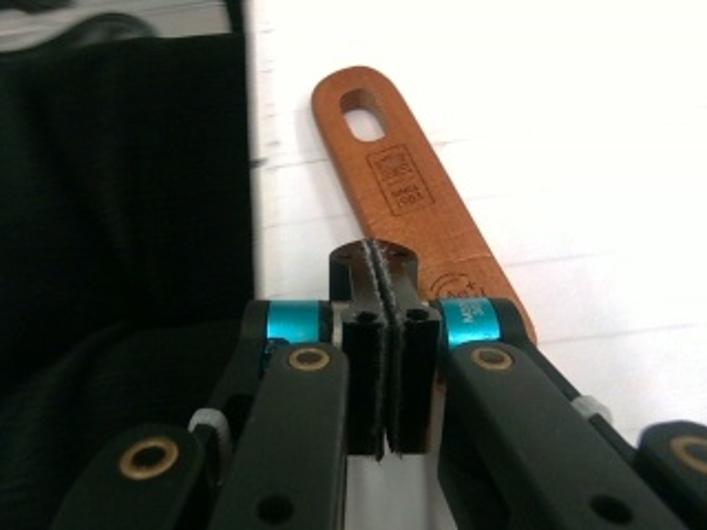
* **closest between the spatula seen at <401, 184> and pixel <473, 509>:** pixel <473, 509>
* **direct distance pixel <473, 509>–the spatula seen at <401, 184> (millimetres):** 81
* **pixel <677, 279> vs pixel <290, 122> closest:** pixel <677, 279>
